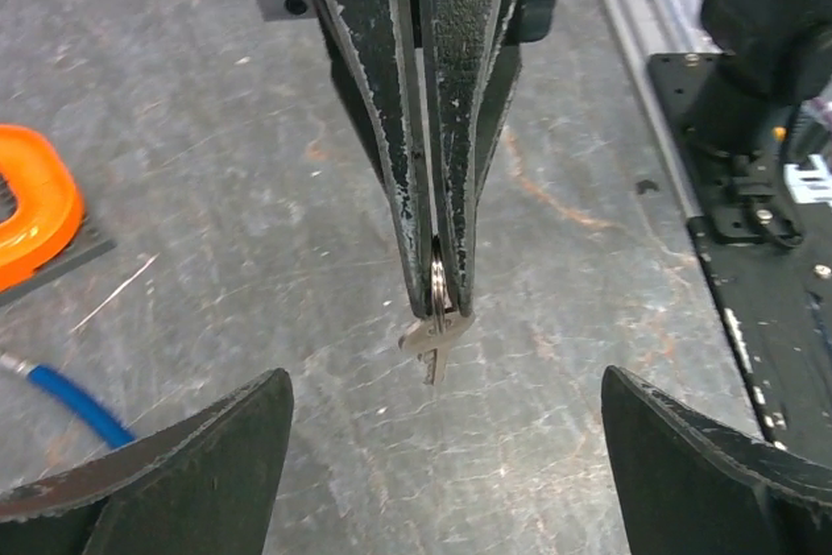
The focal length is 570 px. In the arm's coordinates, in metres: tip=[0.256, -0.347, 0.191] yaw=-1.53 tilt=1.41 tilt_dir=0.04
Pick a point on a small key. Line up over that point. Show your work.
Small key: pixel (425, 342)
Where the gripper would land: (444, 382)
Error right in the picture ≈ -0.005 m
Error up in the picture ≈ 0.004 m
Picture right, in the arm's axes = (cos(yaw), sin(yaw)) = (cos(-1.53), sin(-1.53)) = (0.041, -0.999)
Picture up, in the arm's axes = (-sin(yaw), cos(yaw)) = (0.999, 0.041)
Move = error right * picture right + error up * picture up = -0.005 * (0.041, -0.999) + 0.004 * (0.999, 0.041) = (0.004, 0.005) m
New position = tip + move = (0.256, -0.347) + (0.004, 0.005) = (0.260, -0.342) m
Length of the move = sqrt(0.004^2 + 0.005^2) = 0.006 m
Lined up to begin with (within 0.02 m)? 0.006 < 0.02, so yes
